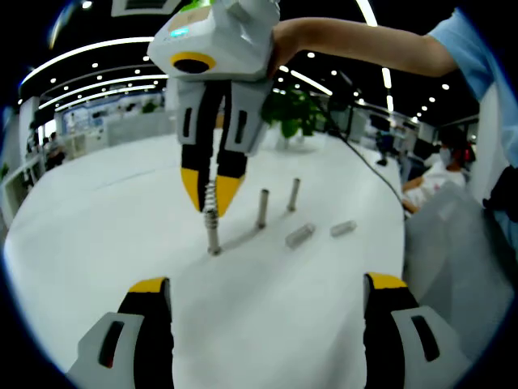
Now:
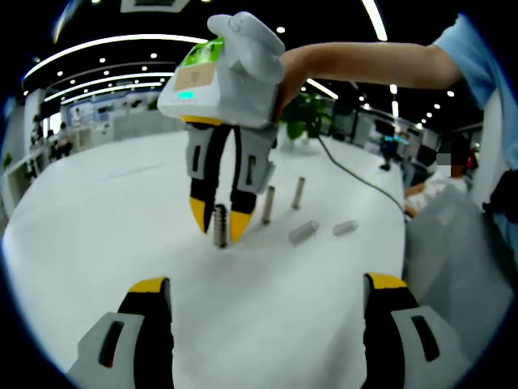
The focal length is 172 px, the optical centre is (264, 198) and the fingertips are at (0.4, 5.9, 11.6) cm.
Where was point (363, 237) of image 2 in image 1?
[361, 237]
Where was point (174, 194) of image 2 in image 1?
[169, 198]
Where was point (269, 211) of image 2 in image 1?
[264, 214]
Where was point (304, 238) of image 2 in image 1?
[301, 241]
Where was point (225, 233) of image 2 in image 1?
[217, 238]
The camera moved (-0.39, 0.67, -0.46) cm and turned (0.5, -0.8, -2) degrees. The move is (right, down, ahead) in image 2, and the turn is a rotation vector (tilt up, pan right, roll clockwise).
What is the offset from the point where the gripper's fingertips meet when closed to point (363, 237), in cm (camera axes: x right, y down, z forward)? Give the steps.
Same point in image 1: (361, 237)
Lens distortion: too large to triangulate
Estimated depth ≈ 25.6 cm
Right of the camera ≈ 17.0 cm
Down from the camera ≈ 6.6 cm
From the fingertips = (right, down, depth) - fingertips = (17.0, 6.6, 25.6) - (0.4, 5.9, 11.6) = (16.6, 0.7, 14.0) cm
Between the fingers? no
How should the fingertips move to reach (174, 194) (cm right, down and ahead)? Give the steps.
Same point in image 1: (169, 198)
Lens distortion: too large to triangulate
Estimated depth ≈ 29.3 cm
Right of the camera ≈ -16.8 cm
Down from the camera ≈ -0.8 cm
From the fingertips = (right, down, depth) - fingertips = (-16.8, -0.8, 29.3) - (0.4, 5.9, 11.6) = (-17.2, -6.7, 17.7) cm
Between the fingers? no
